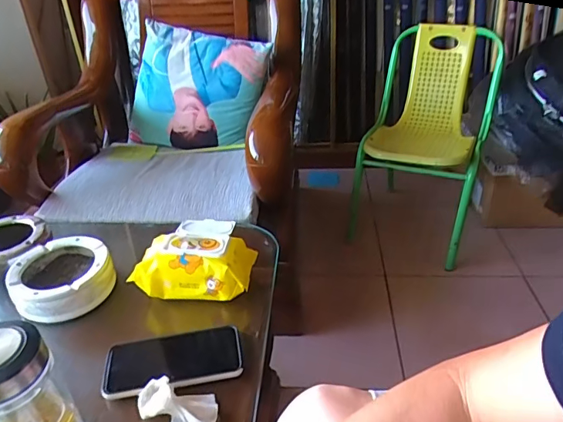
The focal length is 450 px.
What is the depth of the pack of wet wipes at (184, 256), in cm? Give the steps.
Edges: (126, 279), (249, 284)
Real size ≈ 18.8 cm
Apparent size = √((249 - 126)² + (284 - 279)²) = 123 px
Distance from the camera = focal length × real size / apparent size = 450 × 18.8 / 123 = 68.8 cm
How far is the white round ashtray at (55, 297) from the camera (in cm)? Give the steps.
Edges: (4, 279), (116, 279)
Real size ≈ 16.9 cm
Apparent size = 116 - 4 = 112 px
Distance from the camera = focal length × real size / apparent size = 450 × 16.9 / 112 = 67.9 cm
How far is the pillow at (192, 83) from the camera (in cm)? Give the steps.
Edges: (137, 77), (258, 101)
Real size ≈ 37.1 cm
Apparent size = √((258 - 137)² + (101 - 77)²) = 123 px
Distance from the camera = focal length × real size / apparent size = 450 × 37.1 / 123 = 135.7 cm
